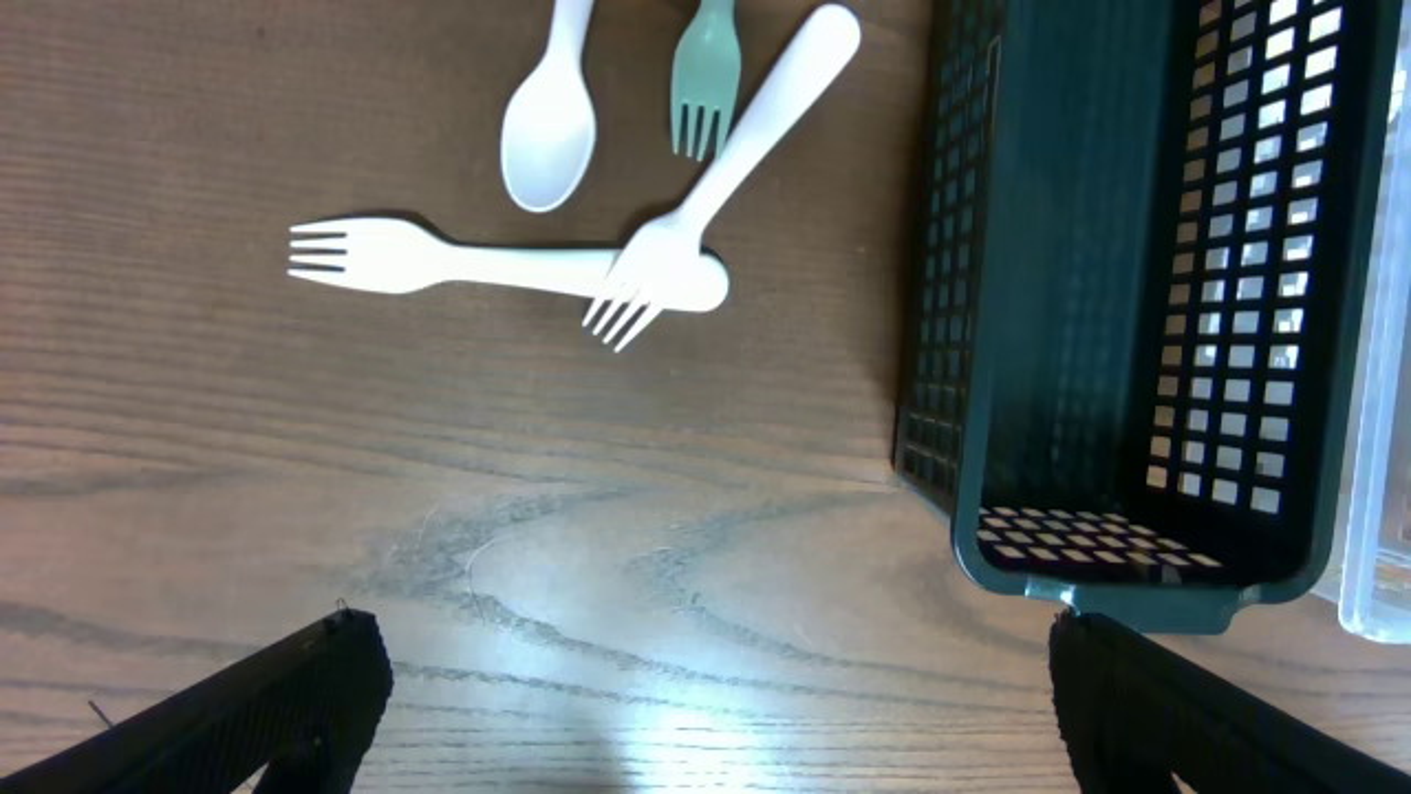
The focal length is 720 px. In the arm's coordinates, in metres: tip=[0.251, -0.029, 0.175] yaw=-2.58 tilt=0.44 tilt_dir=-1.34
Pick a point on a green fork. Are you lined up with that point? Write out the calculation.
Green fork: at (704, 80)
Where the gripper would land: (633, 464)
Gap right in the image ≈ 0.025 m
Gap up in the image ≈ 0.147 m
Image right, in the arm's axes = (cos(yaw), sin(yaw)) = (cos(-2.58), sin(-2.58)) = (-0.846, -0.533)
Image up, in the arm's axes = (-sin(yaw), cos(yaw)) = (0.533, -0.846)
Move = gap right · image right + gap up · image up = 0.025 · (-0.846, -0.533) + 0.147 · (0.533, -0.846) = (0.057, -0.138) m
Goal = tip + move = (0.251, -0.029) + (0.057, -0.138) = (0.308, -0.167) m
Distance to move = √(0.057² + (-0.138)²) = 0.149 m
Lined up (within 0.02 m)? 0.149 ≥ 0.02, so no
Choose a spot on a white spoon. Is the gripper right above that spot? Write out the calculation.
White spoon: at (547, 122)
Where the gripper would land: (633, 464)
Gap right in the image ≈ -0.032 m
Gap up in the image ≈ 0.127 m
Image right, in the arm's axes = (cos(yaw), sin(yaw)) = (cos(-2.58), sin(-2.58)) = (-0.846, -0.533)
Image up, in the arm's axes = (-sin(yaw), cos(yaw)) = (0.533, -0.846)
Move = gap right · image right + gap up · image up = -0.032 · (-0.846, -0.533) + 0.127 · (0.533, -0.846) = (0.095, -0.090) m
Goal = tip + move = (0.251, -0.029) + (0.095, -0.090) = (0.346, -0.119) m
Distance to move = √(0.095² + (-0.090)²) = 0.131 m
Lined up (within 0.02 m)? 0.131 ≥ 0.02, so no
